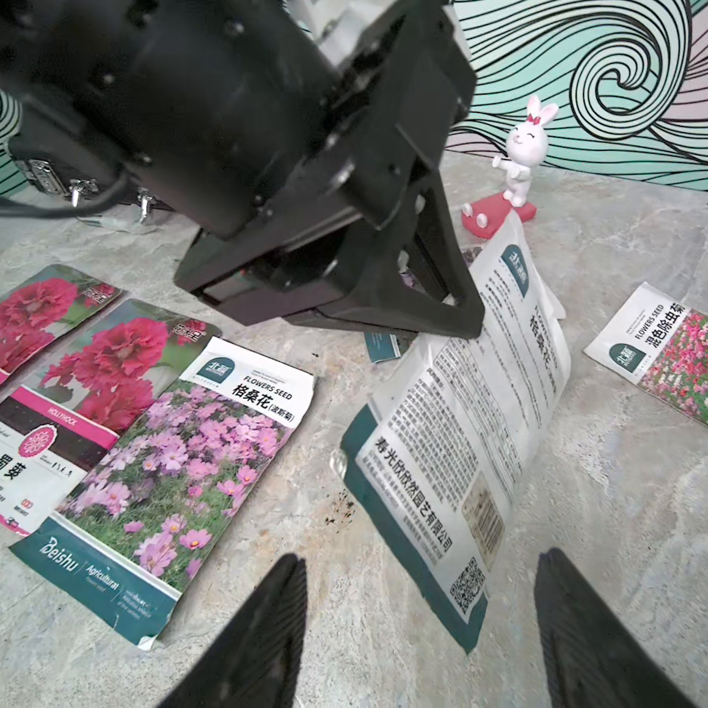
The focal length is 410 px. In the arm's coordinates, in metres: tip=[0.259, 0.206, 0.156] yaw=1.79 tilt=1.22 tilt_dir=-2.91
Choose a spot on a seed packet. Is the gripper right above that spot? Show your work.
Seed packet: pixel (474, 419)
Where the gripper would land: (421, 669)
Error right in the picture ≈ 0.024 m
Error up in the picture ≈ 0.068 m
Picture right, in the arm's axes = (cos(yaw), sin(yaw)) = (cos(1.79), sin(1.79)) = (-0.217, 0.976)
Picture up, in the arm's axes = (-sin(yaw), cos(yaw)) = (-0.976, -0.217)
Move = error right · picture right + error up · picture up = 0.024 · (-0.217, 0.976) + 0.068 · (-0.976, -0.217) = (-0.072, 0.009) m
Target = tip + move = (0.259, 0.206) + (-0.072, 0.009) = (0.187, 0.215) m
Length of the move = √((-0.072)² + 0.009²) = 0.073 m
Lined up (within 0.02 m)? 0.073 ≥ 0.02, so no
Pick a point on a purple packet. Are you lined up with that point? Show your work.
Purple packet: pixel (189, 470)
Where the gripper would land: (421, 669)
Error right in the picture ≈ -0.153 m
Error up in the picture ≈ 0.098 m
Picture right, in the arm's axes = (cos(yaw), sin(yaw)) = (cos(1.79), sin(1.79)) = (-0.217, 0.976)
Picture up, in the arm's axes = (-sin(yaw), cos(yaw)) = (-0.976, -0.217)
Move = error right · picture right + error up · picture up = -0.153 · (-0.217, 0.976) + 0.098 · (-0.976, -0.217) = (-0.062, -0.171) m
Target = tip + move = (0.259, 0.206) + (-0.062, -0.171) = (0.197, 0.035) m
Length of the move = √((-0.062)² + (-0.171)²) = 0.182 m
Lined up (within 0.02 m)? 0.182 ≥ 0.02, so no
